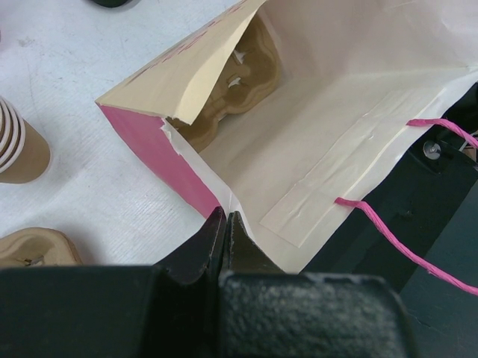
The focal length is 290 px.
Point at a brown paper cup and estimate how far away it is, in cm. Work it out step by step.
Location: (32, 162)
Opposite edges: (17, 183), (40, 135)
Apparent span = √((40 - 17)² + (183 - 135)²) = 53 px
Actual span ≈ 5.8 cm
Distance = focal length × actual span / apparent span = 290 × 5.8 / 53 = 31.7 cm
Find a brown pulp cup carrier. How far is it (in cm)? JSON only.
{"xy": [249, 77], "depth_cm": 38.1}
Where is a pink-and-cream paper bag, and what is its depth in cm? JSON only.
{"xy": [370, 66], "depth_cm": 27.4}
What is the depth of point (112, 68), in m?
0.392
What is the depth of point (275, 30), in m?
0.346
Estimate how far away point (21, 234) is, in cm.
28.9
